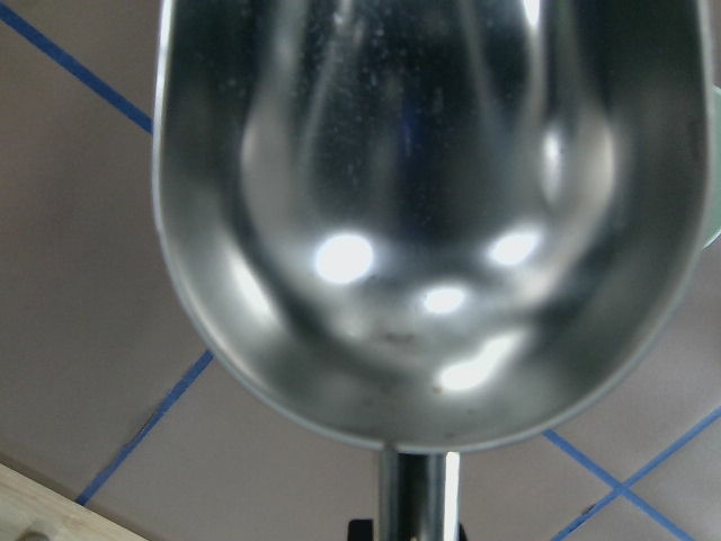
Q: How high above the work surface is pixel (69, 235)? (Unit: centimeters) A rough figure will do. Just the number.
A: 0
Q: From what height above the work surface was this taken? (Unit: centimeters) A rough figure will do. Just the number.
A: 38
